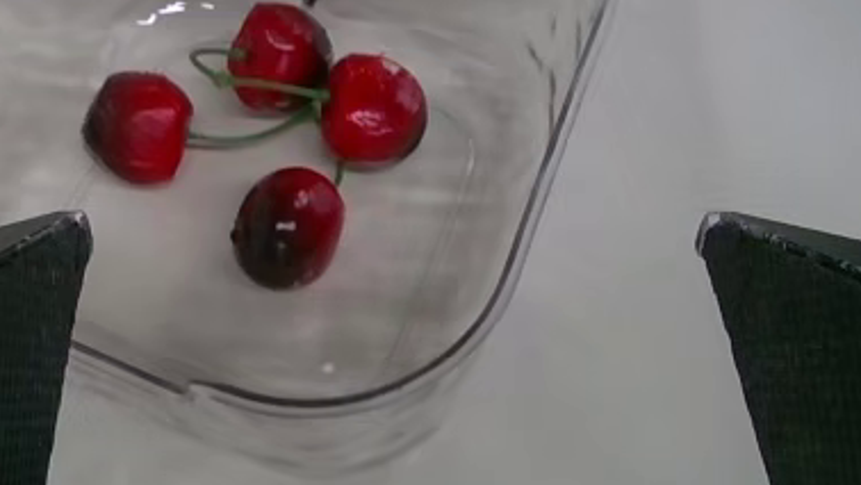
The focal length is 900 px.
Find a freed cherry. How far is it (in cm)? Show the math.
Pixel: (137, 124)
Edge pixels: (115, 174), (163, 78)
Size in the image = √((163 - 115)² + (174 - 78)²) = 107 px
Physical size ≈ 3.0 cm
Distance = focal length × physical size / size in the image = 900 × 3.0 / 107 = 25.2 cm
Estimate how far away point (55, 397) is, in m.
0.089
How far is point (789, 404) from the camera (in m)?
0.084
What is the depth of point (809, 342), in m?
0.080
